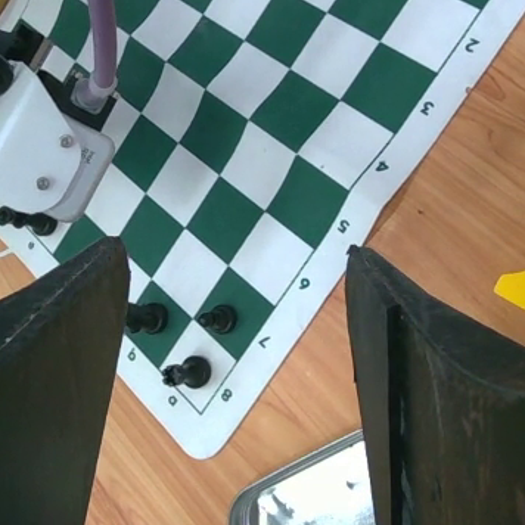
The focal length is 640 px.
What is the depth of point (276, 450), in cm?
32.3
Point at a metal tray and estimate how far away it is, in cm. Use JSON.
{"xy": [310, 500], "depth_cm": 30.8}
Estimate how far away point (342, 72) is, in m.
0.341
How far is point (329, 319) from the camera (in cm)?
32.3
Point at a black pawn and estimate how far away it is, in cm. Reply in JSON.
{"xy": [189, 373], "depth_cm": 34.1}
